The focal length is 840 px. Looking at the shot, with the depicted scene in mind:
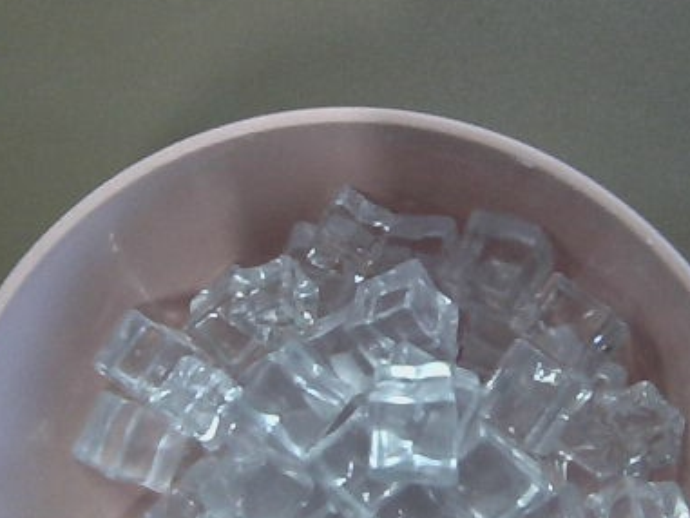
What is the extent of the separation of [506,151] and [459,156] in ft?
0.058

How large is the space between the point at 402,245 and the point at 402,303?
20mm

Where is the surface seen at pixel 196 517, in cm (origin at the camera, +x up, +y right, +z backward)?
(-7.3, -4.2, -23.9)

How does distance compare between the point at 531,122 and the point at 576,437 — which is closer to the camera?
the point at 576,437

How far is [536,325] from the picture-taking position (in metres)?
0.226

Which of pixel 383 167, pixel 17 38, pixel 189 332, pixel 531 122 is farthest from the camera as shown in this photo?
pixel 17 38

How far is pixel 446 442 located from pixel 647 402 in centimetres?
6.7

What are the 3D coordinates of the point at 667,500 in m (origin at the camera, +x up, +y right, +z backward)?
(-0.065, 0.087, -0.218)

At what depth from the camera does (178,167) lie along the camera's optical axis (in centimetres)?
20.1

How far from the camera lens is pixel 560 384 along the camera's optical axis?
223 millimetres

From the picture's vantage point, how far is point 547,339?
22.5cm

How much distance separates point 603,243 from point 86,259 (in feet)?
0.422

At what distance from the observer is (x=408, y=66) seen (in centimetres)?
28.6

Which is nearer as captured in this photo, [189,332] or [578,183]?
[578,183]

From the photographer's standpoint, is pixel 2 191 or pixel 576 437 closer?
pixel 576 437

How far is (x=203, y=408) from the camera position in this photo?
23.8 centimetres

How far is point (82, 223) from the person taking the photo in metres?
0.203

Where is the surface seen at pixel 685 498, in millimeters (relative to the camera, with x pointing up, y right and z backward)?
(-65, 92, -219)

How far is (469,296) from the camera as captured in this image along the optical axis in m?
0.231

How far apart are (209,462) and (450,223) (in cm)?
9.7

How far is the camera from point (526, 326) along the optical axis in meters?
0.227

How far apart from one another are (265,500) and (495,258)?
0.302 feet

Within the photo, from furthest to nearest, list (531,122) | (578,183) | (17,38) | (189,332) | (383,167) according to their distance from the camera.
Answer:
(17,38) > (531,122) > (189,332) > (383,167) > (578,183)
